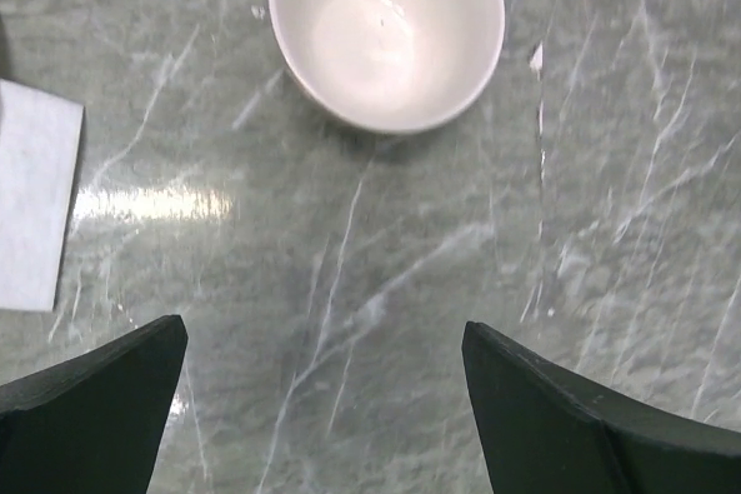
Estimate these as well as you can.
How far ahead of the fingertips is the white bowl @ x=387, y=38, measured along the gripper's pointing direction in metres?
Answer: 0.201 m from the fingertips.
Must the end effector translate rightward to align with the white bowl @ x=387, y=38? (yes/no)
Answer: yes
